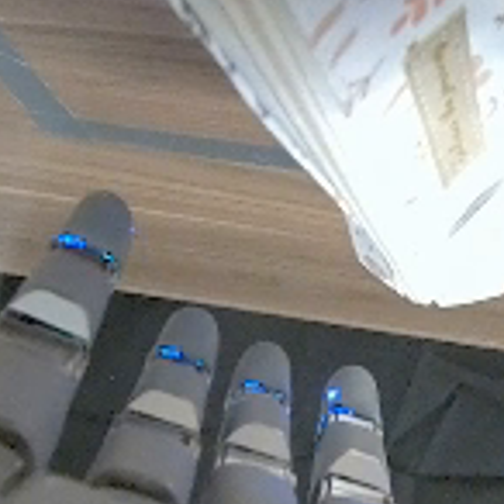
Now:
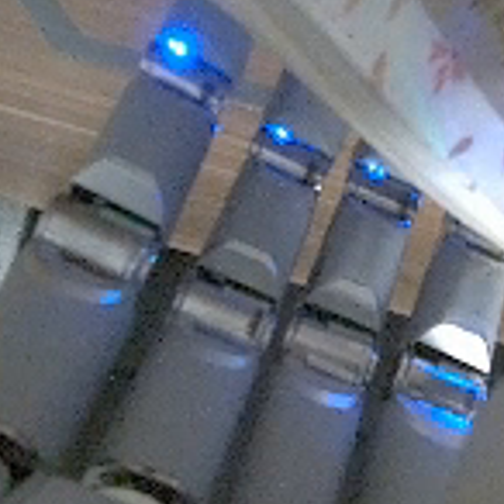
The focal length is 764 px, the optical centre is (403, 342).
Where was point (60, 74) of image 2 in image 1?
[47, 151]
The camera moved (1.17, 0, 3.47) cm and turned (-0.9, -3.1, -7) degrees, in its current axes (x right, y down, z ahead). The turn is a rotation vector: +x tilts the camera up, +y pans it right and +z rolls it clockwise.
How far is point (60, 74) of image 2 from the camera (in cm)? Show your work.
Same point in image 1: (47, 151)
Lens distortion: small, but non-square pixels can throw off triangulation
Depth by eye ≈ 31.5 cm
